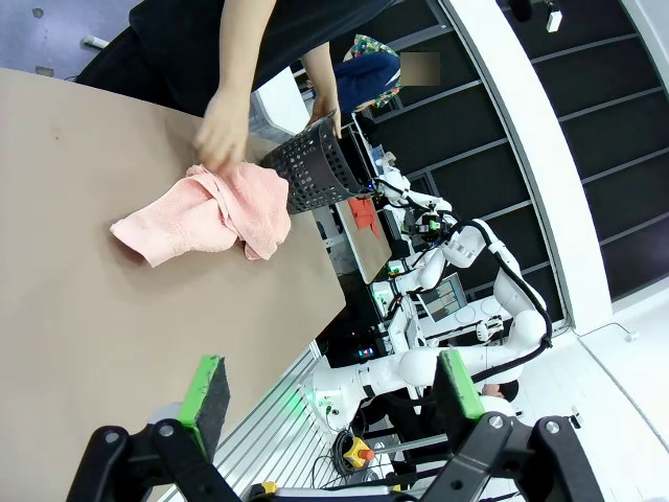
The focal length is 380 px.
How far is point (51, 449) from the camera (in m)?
0.272
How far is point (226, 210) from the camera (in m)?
0.684
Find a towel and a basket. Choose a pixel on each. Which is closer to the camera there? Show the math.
Towel: at (207, 211), depth ≈ 64.3 cm
Basket: at (309, 161), depth ≈ 94.2 cm
Depths: 64.3 < 94.2
Closer to the camera: towel
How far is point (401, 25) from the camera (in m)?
4.423
